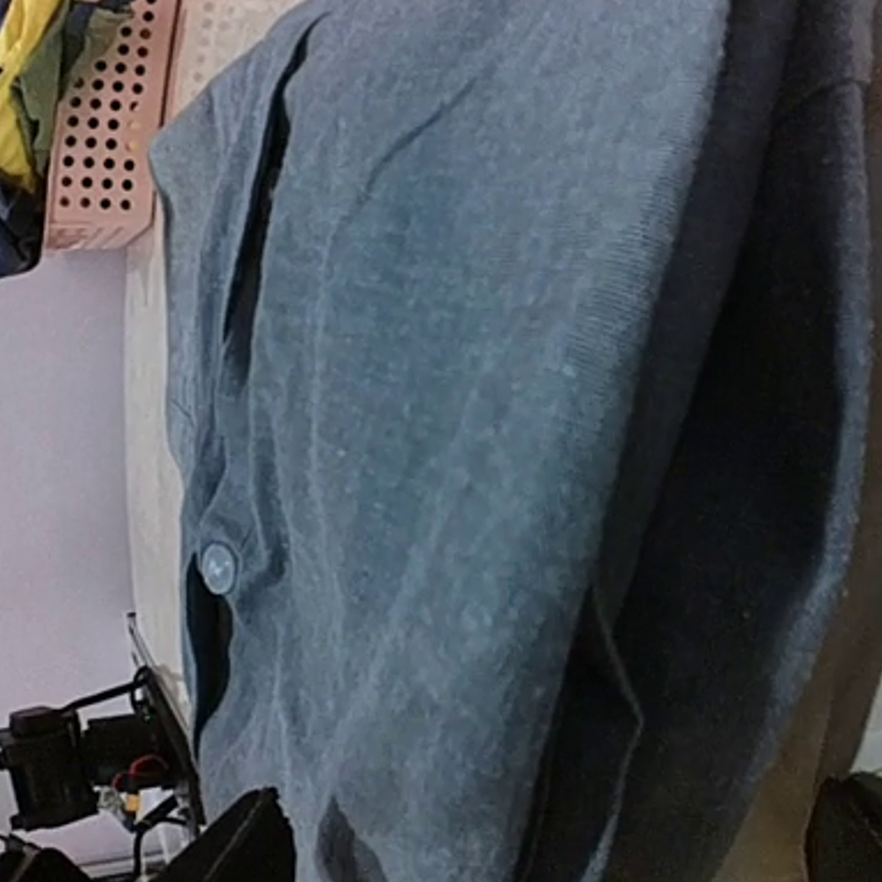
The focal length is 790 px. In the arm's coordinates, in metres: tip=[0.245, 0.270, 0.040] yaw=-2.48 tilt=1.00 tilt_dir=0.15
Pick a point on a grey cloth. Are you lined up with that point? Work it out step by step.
Grey cloth: pixel (438, 226)
Spot straight below the gripper: (551, 835)
Gap right in the image ≈ -0.021 m
Gap up in the image ≈ 0.082 m
Image right, in the arm's axes = (cos(yaw), sin(yaw)) = (cos(-2.48), sin(-2.48)) = (-0.789, -0.614)
Image up, in the arm's axes = (-sin(yaw), cos(yaw)) = (0.614, -0.789)
Move = gap right × image right + gap up × image up = -0.021 × (-0.789, -0.614) + 0.082 × (0.614, -0.789) = (0.067, -0.052) m
Target = tip + move = (0.245, 0.270) + (0.067, -0.052) = (0.312, 0.218) m
Length of the move = √(0.067² + (-0.052)²) = 0.085 m
Lined up (within 0.02 m)? 0.085 ≥ 0.02, so no
